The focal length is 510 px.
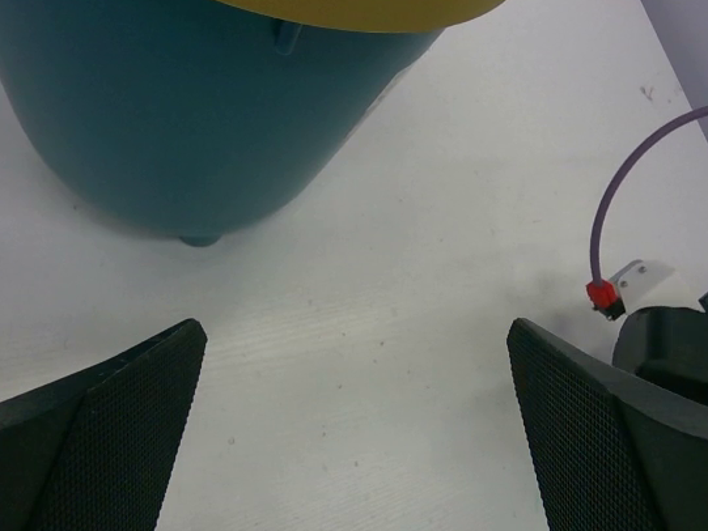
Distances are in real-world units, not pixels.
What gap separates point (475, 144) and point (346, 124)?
12.61 inches

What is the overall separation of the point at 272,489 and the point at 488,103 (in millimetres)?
440

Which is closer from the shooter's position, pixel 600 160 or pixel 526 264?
pixel 526 264

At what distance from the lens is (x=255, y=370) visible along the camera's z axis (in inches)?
14.30

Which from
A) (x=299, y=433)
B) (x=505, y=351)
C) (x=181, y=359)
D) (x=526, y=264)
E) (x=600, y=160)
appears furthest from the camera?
(x=600, y=160)

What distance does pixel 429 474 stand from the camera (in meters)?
0.387

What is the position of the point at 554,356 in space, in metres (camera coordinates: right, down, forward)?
(0.044, 0.020, 0.109)

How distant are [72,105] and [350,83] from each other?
11.6 cm

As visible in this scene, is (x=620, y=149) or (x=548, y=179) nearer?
(x=548, y=179)

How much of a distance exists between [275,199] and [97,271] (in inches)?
5.34

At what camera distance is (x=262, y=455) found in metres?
0.346

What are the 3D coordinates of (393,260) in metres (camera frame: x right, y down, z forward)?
(0.034, -0.004, 0.438)

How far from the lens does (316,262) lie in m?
0.410

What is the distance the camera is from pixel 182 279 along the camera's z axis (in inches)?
14.39

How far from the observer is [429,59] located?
539 millimetres

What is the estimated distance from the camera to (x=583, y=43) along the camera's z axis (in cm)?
67.1

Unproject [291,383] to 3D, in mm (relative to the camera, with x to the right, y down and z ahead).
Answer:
(-45, 85, 370)

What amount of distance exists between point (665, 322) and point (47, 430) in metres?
0.320

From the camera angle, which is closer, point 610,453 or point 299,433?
point 610,453

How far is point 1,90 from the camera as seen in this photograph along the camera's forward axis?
1.185 ft

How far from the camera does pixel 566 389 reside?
10.2 centimetres

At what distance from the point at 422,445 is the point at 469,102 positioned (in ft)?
1.164

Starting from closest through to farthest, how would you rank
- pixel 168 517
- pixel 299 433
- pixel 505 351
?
pixel 168 517
pixel 299 433
pixel 505 351
